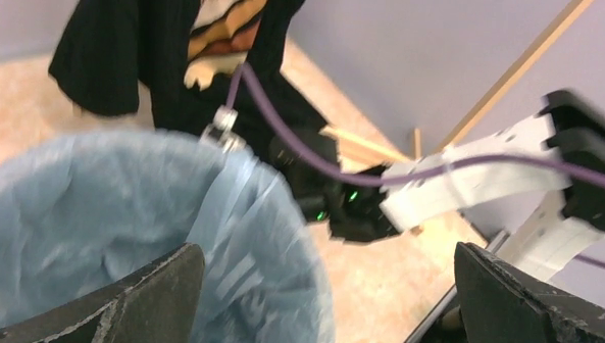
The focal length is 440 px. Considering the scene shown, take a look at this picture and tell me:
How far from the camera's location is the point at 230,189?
342 millimetres

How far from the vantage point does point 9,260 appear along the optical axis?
313 mm

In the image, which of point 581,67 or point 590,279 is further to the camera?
point 590,279

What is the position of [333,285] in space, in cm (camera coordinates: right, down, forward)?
(4.8, 17.5, 66.7)

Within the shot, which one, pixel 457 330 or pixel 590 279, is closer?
pixel 457 330

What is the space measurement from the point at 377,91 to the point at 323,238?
0.422 m

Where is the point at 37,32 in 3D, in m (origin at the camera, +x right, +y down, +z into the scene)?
(-0.422, -0.221, 0.732)

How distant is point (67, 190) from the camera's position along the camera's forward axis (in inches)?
12.69

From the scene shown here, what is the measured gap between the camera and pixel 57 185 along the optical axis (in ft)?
1.028

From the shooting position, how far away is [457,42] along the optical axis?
827mm

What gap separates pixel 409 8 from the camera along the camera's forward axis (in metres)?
0.872

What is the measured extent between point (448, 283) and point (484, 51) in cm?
42.6

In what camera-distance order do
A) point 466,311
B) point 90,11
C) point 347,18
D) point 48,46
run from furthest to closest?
1. point 347,18
2. point 48,46
3. point 90,11
4. point 466,311

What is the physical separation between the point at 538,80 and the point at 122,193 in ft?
2.308

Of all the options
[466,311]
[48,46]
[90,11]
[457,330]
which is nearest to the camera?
[466,311]

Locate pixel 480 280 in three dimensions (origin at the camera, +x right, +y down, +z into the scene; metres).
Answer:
(0.049, 0.030, 0.117)

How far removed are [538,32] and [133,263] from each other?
71.0cm

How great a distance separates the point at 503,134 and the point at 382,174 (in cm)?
13.4

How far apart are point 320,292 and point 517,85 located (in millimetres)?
628

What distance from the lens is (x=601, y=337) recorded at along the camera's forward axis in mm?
66

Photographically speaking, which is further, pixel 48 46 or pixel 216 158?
pixel 48 46

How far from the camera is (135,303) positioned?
9.7 cm

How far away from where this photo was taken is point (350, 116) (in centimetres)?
94.2
